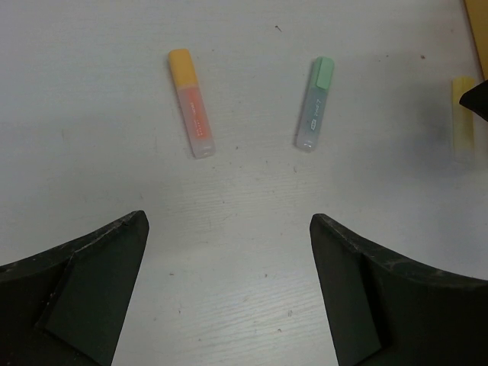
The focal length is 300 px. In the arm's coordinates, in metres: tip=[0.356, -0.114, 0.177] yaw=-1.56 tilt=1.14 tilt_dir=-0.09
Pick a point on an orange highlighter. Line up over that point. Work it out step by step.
Orange highlighter: pixel (181, 66)
Where the gripper would land: (198, 239)
Error right in the picture ≈ -0.027 m
Error up in the picture ≈ 0.176 m
Picture right, in the arm's axes = (cos(yaw), sin(yaw)) = (cos(-1.56), sin(-1.56)) = (0.011, -1.000)
Picture up, in the arm's axes = (-sin(yaw), cos(yaw)) = (1.000, 0.011)
Move = error right · picture right + error up · picture up = -0.027 · (0.011, -1.000) + 0.176 · (1.000, 0.011) = (0.176, 0.029) m
Target = tip + move = (0.356, -0.114) + (0.176, 0.029) = (0.532, -0.085) m
Distance to move = √(0.176² + 0.029²) = 0.178 m
Lined up to begin with (within 0.02 m)? 0.178 ≥ 0.02, so no
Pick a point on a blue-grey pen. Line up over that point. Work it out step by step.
Blue-grey pen: pixel (314, 106)
Where the gripper would land: (198, 239)
Error right in the picture ≈ 0.123 m
Error up in the picture ≈ 0.150 m
Picture right, in the arm's axes = (cos(yaw), sin(yaw)) = (cos(-1.56), sin(-1.56)) = (0.011, -1.000)
Picture up, in the arm's axes = (-sin(yaw), cos(yaw)) = (1.000, 0.011)
Move = error right · picture right + error up · picture up = 0.123 · (0.011, -1.000) + 0.150 · (1.000, 0.011) = (0.151, -0.121) m
Target = tip + move = (0.356, -0.114) + (0.151, -0.121) = (0.507, -0.235) m
Distance to move = √(0.151² + (-0.121)²) = 0.193 m
Lined up to begin with (within 0.02 m)? 0.193 ≥ 0.02, so no
